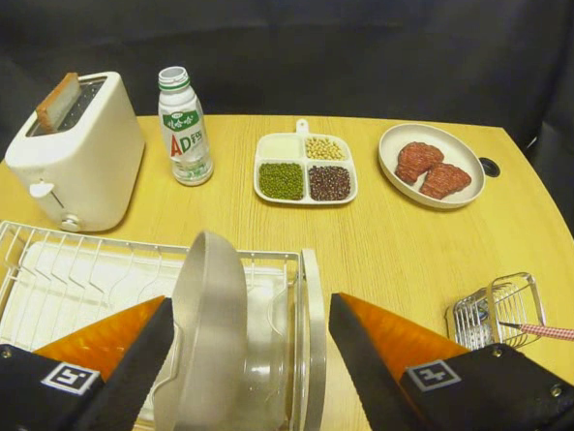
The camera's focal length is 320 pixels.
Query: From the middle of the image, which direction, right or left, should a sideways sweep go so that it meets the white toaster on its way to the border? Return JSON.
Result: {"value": "left"}
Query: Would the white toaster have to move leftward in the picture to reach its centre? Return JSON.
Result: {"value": "no"}
